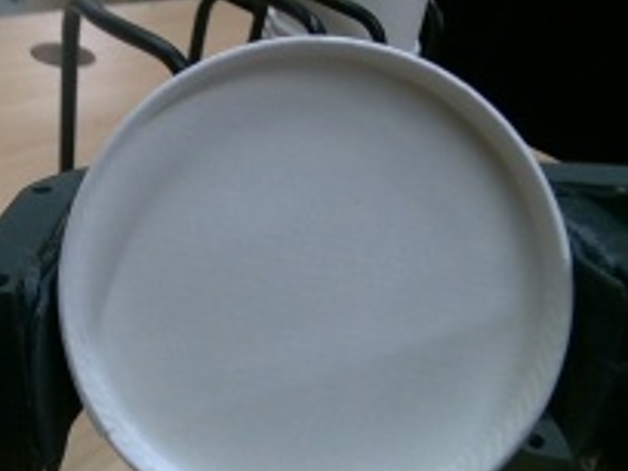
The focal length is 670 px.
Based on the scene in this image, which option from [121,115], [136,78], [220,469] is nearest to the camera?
[220,469]

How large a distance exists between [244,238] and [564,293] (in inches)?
1.55

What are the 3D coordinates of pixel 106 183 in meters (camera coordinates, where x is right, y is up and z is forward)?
(-0.026, 0.006, 0.079)

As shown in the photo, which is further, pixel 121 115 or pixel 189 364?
pixel 121 115

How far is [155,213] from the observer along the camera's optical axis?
0.267ft

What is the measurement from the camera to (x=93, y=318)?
0.260 ft

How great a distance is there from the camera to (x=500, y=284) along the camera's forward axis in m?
0.086

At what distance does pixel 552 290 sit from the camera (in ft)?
0.283

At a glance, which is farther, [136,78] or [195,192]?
[136,78]

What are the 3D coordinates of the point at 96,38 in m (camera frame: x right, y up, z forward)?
(-0.178, 0.162, 0.524)

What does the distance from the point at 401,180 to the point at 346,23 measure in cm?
22.0

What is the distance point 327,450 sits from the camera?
0.267 feet

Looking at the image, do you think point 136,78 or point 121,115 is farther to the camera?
point 136,78

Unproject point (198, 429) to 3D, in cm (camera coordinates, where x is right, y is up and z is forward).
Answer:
(-1.4, -2.3, 8.0)

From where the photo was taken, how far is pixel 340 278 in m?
0.084

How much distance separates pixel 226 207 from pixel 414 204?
24mm

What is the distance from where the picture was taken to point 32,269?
74 millimetres

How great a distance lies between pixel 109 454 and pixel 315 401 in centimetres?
17.0

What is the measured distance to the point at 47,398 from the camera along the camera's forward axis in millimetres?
77

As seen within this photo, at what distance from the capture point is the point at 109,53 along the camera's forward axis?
19.97 inches

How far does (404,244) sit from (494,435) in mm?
25

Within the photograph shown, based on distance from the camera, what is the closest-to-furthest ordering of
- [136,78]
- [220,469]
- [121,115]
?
[220,469] < [121,115] < [136,78]
